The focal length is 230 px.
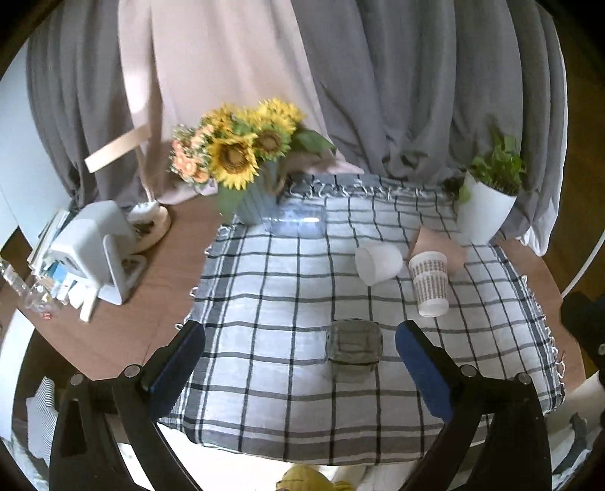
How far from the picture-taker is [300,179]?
58.7 cm

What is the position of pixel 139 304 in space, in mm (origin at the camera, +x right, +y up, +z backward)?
(-324, -98, -382)

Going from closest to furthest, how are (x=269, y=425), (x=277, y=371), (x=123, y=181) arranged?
1. (x=269, y=425)
2. (x=277, y=371)
3. (x=123, y=181)

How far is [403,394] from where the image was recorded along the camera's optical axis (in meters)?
0.247

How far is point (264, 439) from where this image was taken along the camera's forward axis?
8.66 inches

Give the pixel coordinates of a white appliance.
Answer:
(94, 249)

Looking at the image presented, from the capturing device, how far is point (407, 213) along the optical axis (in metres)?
0.517

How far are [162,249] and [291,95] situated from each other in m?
0.468

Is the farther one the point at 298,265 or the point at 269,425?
the point at 298,265

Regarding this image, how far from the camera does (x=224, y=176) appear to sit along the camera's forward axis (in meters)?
0.354

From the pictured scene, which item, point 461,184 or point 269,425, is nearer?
point 269,425

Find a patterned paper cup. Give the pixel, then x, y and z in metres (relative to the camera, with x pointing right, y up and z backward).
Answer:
[429,283], at (0.198, -0.043, -0.313)

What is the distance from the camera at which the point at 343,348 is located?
0.227m

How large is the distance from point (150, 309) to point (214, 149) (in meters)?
0.315

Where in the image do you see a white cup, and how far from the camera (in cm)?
(378,263), 34.3 cm

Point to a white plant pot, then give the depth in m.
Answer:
[486,212], 0.371 m

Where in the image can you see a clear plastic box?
[297,223]

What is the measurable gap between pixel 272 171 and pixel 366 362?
0.375m

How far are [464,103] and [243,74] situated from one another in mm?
531

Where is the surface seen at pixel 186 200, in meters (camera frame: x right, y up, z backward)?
(-0.353, 0.174, -0.653)

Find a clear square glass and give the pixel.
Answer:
(353, 349)

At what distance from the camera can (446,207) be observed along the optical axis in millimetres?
529

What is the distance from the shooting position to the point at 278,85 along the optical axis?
1.346 feet
